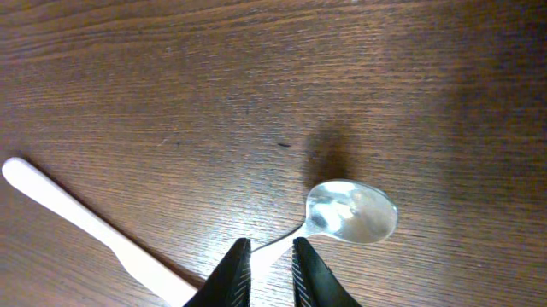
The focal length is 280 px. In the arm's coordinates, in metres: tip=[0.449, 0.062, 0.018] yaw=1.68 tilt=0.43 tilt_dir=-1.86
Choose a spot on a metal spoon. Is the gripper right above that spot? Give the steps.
Metal spoon: pixel (352, 211)
Spot straight below the gripper: (293, 221)
Error right in the picture ~ 0.024 m
Error up in the picture ~ 0.011 m
Picture right, in the arm's axes = (cos(yaw), sin(yaw)) = (cos(1.68), sin(1.68)) = (-0.109, 0.994)
Picture up, in the arm's axes = (-sin(yaw), cos(yaw)) = (-0.994, -0.109)
Move = error right * picture right + error up * picture up = 0.024 * (-0.109, 0.994) + 0.011 * (-0.994, -0.109) = (-0.014, 0.023) m
New position = tip + move = (0.449, 0.062) + (-0.014, 0.023) = (0.435, 0.085) m
Distance to move = sqrt((-0.014)**2 + 0.023**2) = 0.027 m
Lined up (within 0.02 m)? 0.027 >= 0.02, so no
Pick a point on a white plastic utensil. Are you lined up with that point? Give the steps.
White plastic utensil: pixel (85, 223)
Spot straight below the gripper: (293, 221)
Error right in the picture ~ -0.131 m
Error up in the picture ~ -0.031 m
Picture right, in the arm's axes = (cos(yaw), sin(yaw)) = (cos(1.68), sin(1.68)) = (-0.109, 0.994)
Picture up, in the arm's axes = (-sin(yaw), cos(yaw)) = (-0.994, -0.109)
Move = error right * picture right + error up * picture up = -0.131 * (-0.109, 0.994) + (-0.031) * (-0.994, -0.109) = (0.045, -0.127) m
New position = tip + move = (0.449, 0.062) + (0.045, -0.127) = (0.494, -0.065) m
Distance to move = sqrt(0.045**2 + (-0.127)**2) = 0.135 m
Lined up (within 0.02 m)? 0.135 >= 0.02, so no
